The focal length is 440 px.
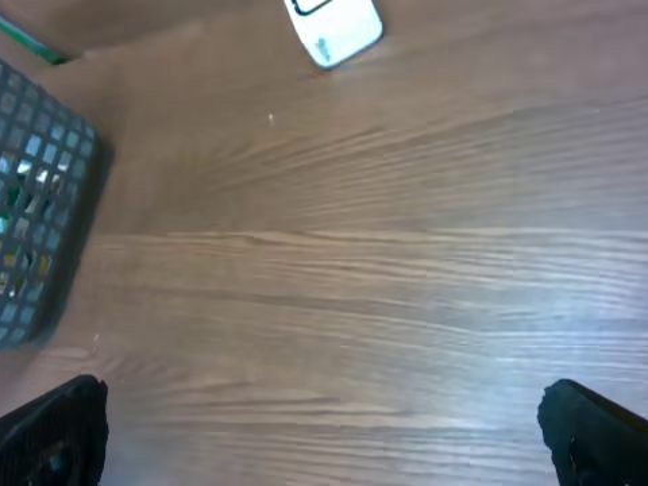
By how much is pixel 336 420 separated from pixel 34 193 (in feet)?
1.630

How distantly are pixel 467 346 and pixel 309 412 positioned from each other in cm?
16.0

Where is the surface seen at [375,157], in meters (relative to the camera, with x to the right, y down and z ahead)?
(0.055, -0.091, 0.464)

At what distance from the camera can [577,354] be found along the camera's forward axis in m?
0.322

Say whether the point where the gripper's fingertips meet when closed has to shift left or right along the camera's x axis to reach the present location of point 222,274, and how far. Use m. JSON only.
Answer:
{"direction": "left", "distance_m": 0.122}

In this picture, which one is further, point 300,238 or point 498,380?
point 300,238

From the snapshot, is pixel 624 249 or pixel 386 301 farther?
pixel 386 301

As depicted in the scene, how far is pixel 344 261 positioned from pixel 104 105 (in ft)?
1.910

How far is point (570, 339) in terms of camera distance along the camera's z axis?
32.7 centimetres

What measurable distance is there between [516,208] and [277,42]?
40.5cm

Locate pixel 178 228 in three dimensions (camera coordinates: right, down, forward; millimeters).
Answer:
(-190, -19, 579)

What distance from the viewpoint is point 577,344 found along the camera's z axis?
32.4 cm

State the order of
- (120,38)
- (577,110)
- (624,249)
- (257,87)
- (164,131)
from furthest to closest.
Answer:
1. (120,38)
2. (164,131)
3. (257,87)
4. (577,110)
5. (624,249)

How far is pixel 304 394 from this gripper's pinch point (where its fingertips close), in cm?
34.5

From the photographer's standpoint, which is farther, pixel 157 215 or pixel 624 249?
pixel 157 215

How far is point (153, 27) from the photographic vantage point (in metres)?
0.780

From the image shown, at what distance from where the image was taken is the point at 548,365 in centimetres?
32.9

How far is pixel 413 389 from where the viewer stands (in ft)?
1.225

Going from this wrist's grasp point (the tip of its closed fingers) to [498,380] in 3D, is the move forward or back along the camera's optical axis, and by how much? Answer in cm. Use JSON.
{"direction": "forward", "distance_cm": 24.8}

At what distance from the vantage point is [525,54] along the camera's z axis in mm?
417

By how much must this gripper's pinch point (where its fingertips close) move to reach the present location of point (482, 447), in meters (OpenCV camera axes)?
(0.120, 0.124, 0.239)

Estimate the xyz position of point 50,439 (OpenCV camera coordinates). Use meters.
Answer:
(-0.046, 0.033, 0.075)

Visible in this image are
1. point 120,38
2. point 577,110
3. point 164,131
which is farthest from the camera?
point 120,38

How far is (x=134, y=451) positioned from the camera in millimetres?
501

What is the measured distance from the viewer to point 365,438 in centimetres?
38.1

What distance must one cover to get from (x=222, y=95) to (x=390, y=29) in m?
0.254

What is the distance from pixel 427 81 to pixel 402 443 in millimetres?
357
